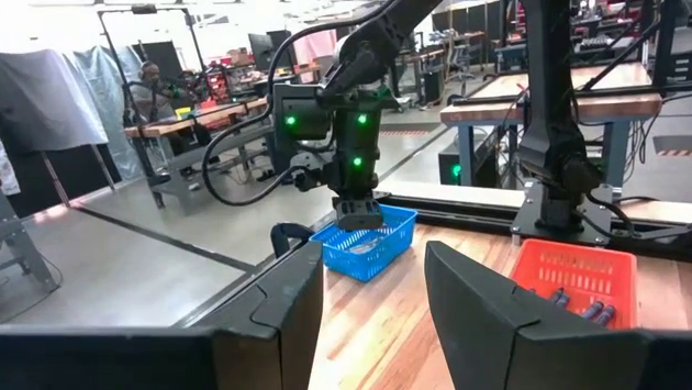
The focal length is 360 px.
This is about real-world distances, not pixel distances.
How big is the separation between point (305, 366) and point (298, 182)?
0.393m

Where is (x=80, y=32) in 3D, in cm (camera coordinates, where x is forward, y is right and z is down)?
(392.4, -294.8, -180.7)

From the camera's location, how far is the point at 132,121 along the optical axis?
3.396 metres

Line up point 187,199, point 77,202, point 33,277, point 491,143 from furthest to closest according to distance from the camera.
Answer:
1. point 77,202
2. point 187,199
3. point 33,277
4. point 491,143

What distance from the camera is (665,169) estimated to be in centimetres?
256.8

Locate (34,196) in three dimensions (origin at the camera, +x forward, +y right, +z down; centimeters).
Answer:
(388.1, -343.4, 1.2)

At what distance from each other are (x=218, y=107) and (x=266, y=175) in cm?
89.3

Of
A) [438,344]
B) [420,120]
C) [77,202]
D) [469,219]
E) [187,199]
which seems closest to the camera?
[438,344]

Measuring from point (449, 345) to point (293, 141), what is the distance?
0.358 m

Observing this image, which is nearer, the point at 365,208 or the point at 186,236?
the point at 365,208

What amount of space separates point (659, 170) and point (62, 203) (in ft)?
19.032

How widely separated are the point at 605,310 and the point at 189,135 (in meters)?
3.610

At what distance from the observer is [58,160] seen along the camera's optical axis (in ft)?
13.180

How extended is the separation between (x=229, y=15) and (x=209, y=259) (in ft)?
11.620

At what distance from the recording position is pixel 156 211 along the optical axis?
362.8 cm

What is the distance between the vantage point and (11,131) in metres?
3.654

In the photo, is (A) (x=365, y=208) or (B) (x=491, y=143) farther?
(B) (x=491, y=143)

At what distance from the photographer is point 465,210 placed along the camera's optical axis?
65.5 cm

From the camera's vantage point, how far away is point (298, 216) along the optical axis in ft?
9.609

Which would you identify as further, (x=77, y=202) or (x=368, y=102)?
(x=77, y=202)

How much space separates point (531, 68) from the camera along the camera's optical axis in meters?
0.474

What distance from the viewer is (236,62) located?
443.6 cm

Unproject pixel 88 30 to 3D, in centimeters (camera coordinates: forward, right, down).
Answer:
(395.1, -288.2, -184.4)
